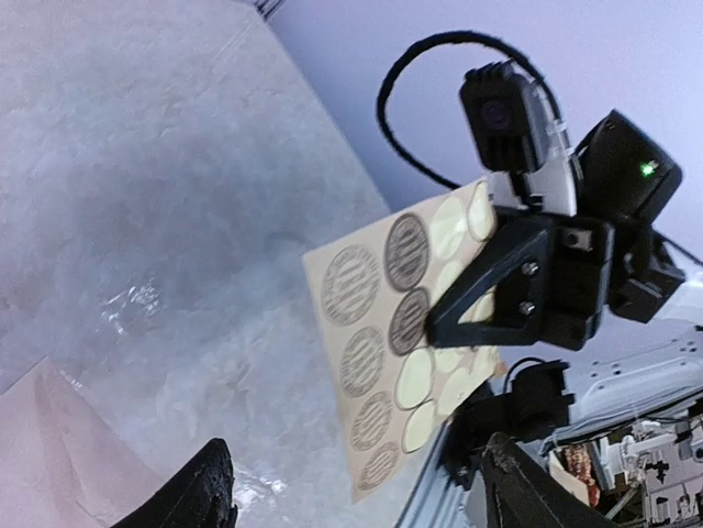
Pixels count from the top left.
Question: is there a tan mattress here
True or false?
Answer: False

Question: How much distance separates the camera from the sheet located at (357,330)? (Unit: inches) Round it. Number only. If it isn't there, say absent.
Answer: 5

